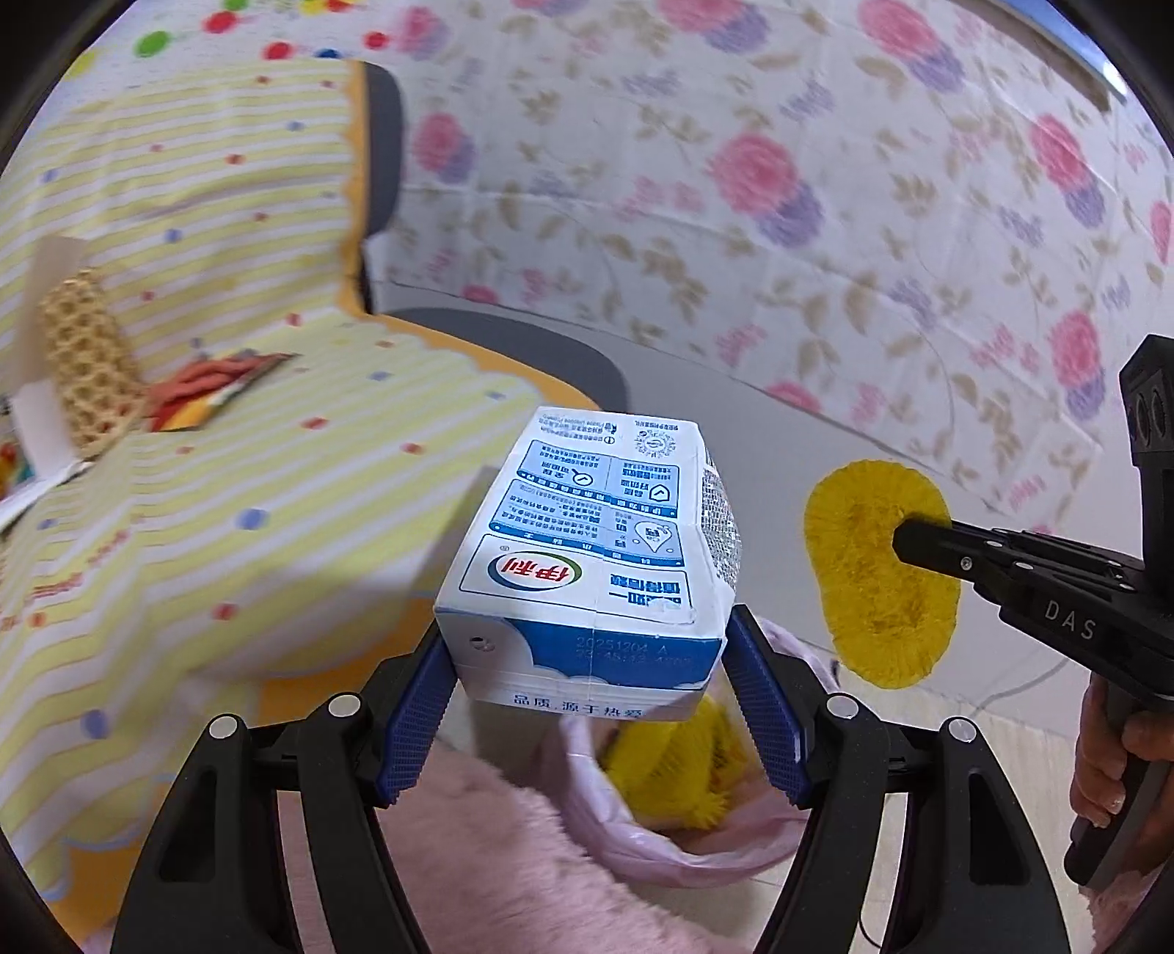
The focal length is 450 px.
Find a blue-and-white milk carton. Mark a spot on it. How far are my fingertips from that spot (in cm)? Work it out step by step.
Where the fingertips would meet: at (590, 618), depth ≈ 13.1 cm
Blue-and-white milk carton: at (595, 558), depth ≈ 10.6 cm
Forward = object depth - fingertip depth = 10.6 - 13.1 = -2.5 cm
Right of the fingertips ≈ 0.1 cm
Down from the fingertips ≈ -2.1 cm
Distance = √(forward² + right² + down²) = √((-2.5)² + 0.1² + (-2.1)²) = 3.3 cm
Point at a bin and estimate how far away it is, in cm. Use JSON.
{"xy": [676, 764], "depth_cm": 43.3}
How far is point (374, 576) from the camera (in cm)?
17.1
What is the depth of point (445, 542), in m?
0.199
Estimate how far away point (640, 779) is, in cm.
42.4
